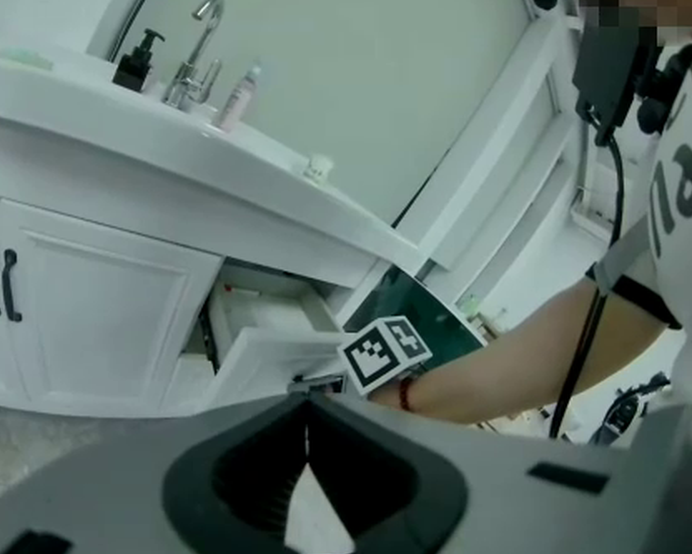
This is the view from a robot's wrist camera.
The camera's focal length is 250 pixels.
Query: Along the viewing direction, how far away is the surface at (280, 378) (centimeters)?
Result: 35.5 cm.
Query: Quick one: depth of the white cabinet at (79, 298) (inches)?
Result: 8.7 in.
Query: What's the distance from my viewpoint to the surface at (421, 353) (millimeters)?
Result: 283 mm.
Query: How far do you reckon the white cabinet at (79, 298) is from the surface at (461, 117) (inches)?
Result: 67.3 in.
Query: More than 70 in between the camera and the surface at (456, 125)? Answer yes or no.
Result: No.
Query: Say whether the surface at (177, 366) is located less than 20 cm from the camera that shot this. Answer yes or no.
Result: No.
